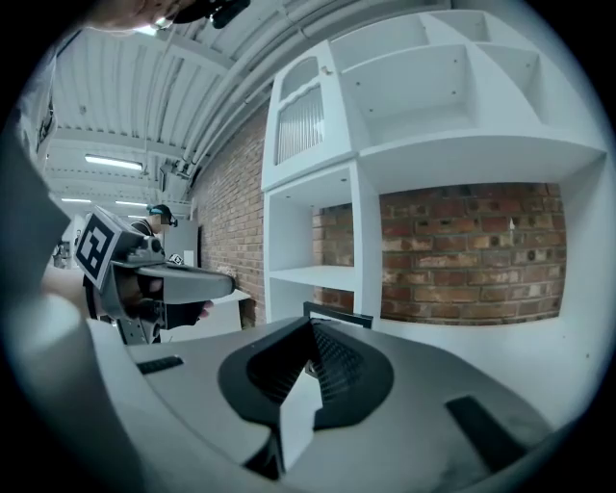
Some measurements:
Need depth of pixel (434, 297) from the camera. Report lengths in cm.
38.3
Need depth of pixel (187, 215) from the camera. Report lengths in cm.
241.2
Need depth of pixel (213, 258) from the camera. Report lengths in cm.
156.1
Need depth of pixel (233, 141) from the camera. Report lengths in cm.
142.3
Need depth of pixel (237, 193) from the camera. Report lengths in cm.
121.7
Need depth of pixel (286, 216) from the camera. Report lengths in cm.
47.0
